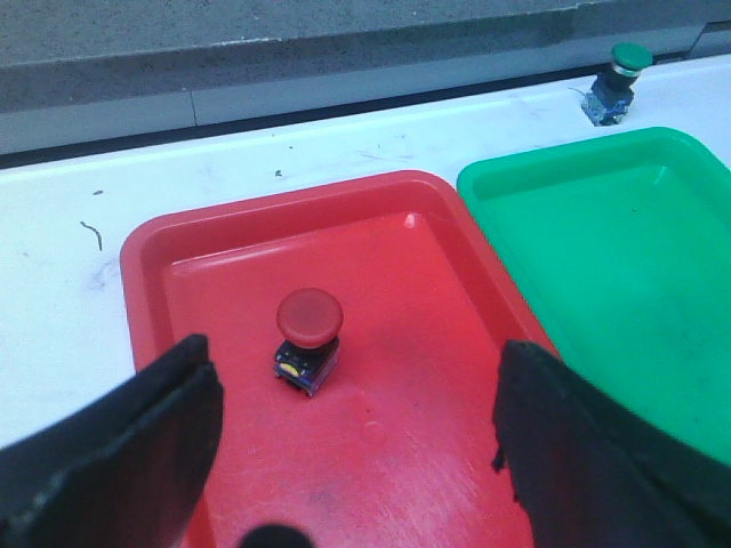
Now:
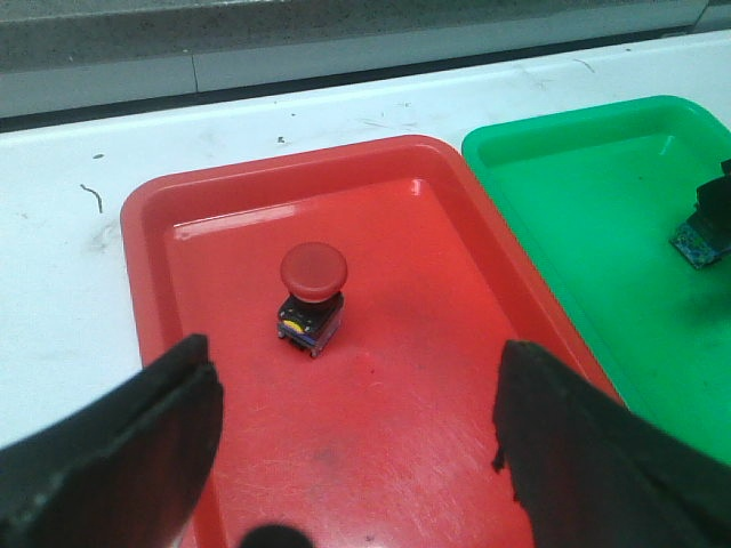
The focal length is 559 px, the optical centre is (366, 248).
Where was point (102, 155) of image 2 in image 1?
[101, 192]
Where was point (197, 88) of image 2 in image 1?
[195, 122]
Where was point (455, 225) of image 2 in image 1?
[450, 260]
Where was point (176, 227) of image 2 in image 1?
[175, 265]
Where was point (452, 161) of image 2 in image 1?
[447, 196]
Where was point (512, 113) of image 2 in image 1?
[507, 144]
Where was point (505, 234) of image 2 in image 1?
[499, 271]
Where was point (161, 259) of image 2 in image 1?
[160, 298]
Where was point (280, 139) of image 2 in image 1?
[278, 173]
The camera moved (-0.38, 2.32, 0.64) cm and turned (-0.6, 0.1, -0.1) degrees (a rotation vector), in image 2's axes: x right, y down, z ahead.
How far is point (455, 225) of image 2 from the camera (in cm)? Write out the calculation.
In image 1: (450, 260)
Lens distortion: small
With the camera's turn undone = (450, 260) rotated by (0.6, -0.1, 0.1) degrees = (449, 254)
Shift in y = 254 - 225 = 29 px
Pixels from centre = 254 - 248 = 6 px
Depth = (focal length · move down - pixels from centre · move ahead) / shift = (559 · 2.32 - 6 · 0.64) / 29 = (1296.88 - 3.84) / 29 = 1293.04 / 29 = 44.6 cm
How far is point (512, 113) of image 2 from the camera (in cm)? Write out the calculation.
In image 1: (507, 144)
Lens distortion: small
With the camera's turn undone = (507, 144) rotated by (0.6, -0.1, 0.1) degrees = (506, 138)
Shift in y = 138 - 113 = 25 px
Pixels from centre = 138 - 248 = -110 px
Depth = (focal length · move down - pixels from centre · move ahead) / shift = (559 · 2.32 - (-110) · 0.64) / 25 = (1296.88 - (-70.4)) / 25 = 1367.28 / 25 = 54.7 cm
